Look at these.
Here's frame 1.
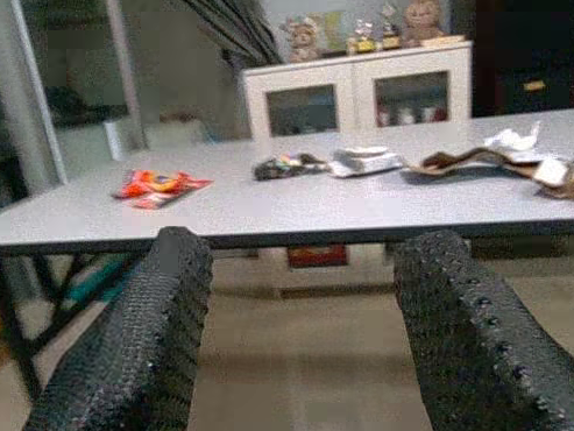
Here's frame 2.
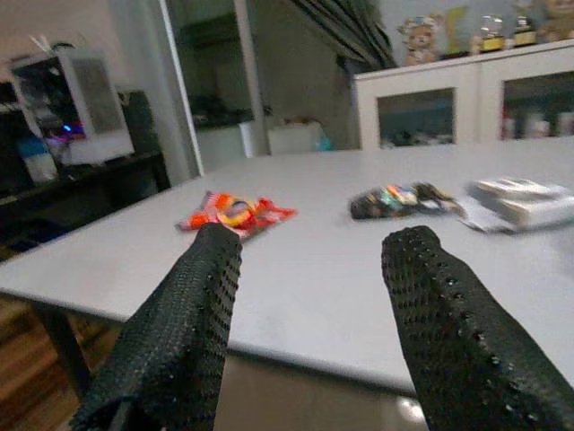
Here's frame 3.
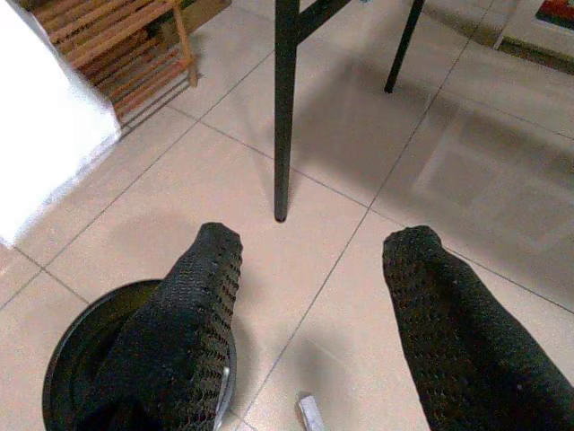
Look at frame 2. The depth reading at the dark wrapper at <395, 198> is 44.5 centimetres.
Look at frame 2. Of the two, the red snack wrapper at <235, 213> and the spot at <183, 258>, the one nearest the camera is the spot at <183, 258>.
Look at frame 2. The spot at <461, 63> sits 101.0 centimetres from the camera.
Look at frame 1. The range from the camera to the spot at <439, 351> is 8.2 centimetres.
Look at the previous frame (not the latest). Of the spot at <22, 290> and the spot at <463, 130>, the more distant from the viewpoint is the spot at <463, 130>.
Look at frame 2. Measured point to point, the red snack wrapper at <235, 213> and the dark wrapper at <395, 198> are 22.0 centimetres apart.
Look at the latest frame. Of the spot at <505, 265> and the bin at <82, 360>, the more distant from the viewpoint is the spot at <505, 265>.
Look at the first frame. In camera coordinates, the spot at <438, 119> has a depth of 153.2 centimetres.
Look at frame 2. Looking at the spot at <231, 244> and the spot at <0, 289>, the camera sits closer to the spot at <231, 244>.
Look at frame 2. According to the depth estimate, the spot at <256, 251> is 42.8 centimetres from the camera.
